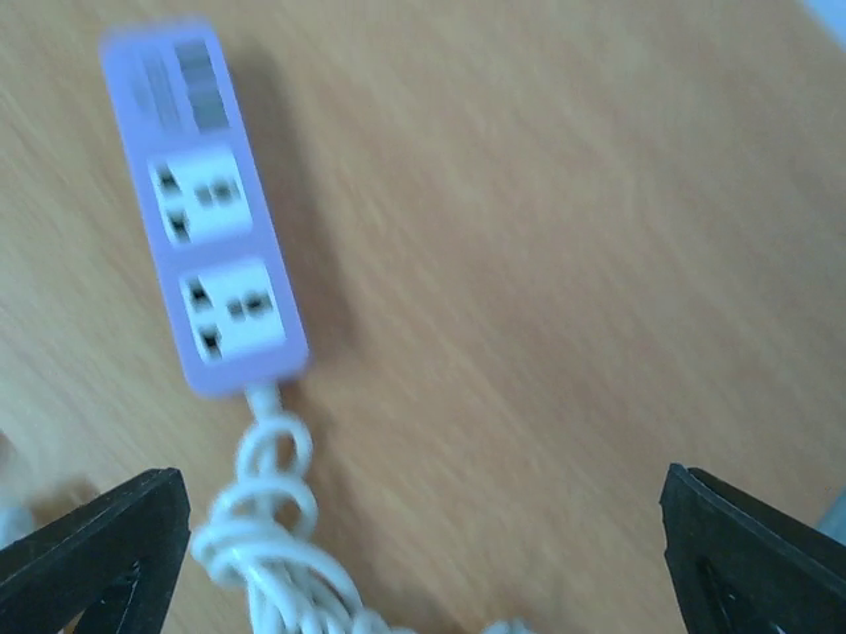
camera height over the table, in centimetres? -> 24.5 centimeters
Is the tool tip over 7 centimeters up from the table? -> yes
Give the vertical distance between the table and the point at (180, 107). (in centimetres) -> 2.7 centimeters
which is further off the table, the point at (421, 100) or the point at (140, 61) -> the point at (140, 61)
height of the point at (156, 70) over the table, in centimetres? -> 2.7 centimeters
